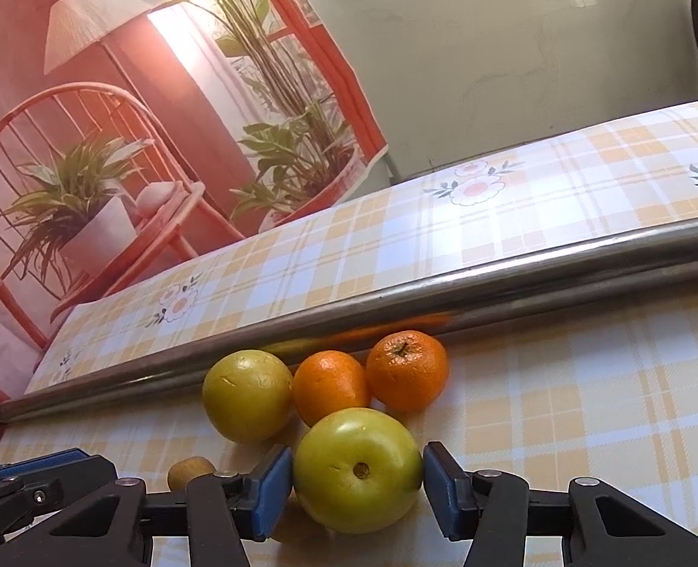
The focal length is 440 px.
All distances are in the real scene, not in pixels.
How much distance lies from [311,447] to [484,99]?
4.136 ft

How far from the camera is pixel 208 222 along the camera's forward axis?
2.785ft

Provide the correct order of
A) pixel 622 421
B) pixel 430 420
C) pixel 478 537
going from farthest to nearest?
pixel 430 420 > pixel 622 421 > pixel 478 537

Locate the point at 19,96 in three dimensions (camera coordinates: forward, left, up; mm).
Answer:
(549, 541, 336)

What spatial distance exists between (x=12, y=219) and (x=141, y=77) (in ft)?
1.114

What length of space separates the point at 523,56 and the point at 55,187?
1.157 m

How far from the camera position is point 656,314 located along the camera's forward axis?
16.3cm

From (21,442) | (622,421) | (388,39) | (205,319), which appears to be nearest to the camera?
(622,421)

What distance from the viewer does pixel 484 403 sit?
0.178 meters

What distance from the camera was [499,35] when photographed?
1039 mm

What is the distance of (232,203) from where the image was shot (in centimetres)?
89.1

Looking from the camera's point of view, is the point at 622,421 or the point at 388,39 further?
the point at 388,39

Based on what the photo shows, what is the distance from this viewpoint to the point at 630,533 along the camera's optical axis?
6.2 cm

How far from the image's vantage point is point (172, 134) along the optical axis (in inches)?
30.29

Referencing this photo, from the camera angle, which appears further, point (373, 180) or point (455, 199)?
point (373, 180)

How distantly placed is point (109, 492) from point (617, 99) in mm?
1439

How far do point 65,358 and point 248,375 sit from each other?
40.2 cm

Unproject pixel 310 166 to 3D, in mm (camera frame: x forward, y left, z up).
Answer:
(1000, 88, 268)

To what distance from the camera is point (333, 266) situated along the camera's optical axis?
0.309 meters

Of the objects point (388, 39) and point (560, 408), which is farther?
point (388, 39)

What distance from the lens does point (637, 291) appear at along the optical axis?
0.552 feet

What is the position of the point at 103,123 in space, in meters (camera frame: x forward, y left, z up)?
(0.671, 0.427, 0.296)

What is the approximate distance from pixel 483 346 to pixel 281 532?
0.412ft
